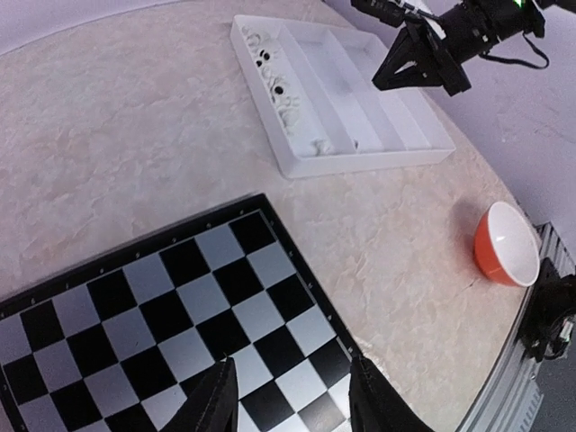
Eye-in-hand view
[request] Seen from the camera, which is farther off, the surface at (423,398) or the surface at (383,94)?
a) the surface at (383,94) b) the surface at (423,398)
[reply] a)
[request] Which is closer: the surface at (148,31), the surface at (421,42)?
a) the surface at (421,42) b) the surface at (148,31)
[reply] a)
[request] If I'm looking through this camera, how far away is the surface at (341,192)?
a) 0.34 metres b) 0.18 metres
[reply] a)
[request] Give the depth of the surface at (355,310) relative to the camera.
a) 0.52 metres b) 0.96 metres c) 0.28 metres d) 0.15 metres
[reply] c)
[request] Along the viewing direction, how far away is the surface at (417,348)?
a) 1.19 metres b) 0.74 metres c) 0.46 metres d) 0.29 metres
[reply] d)
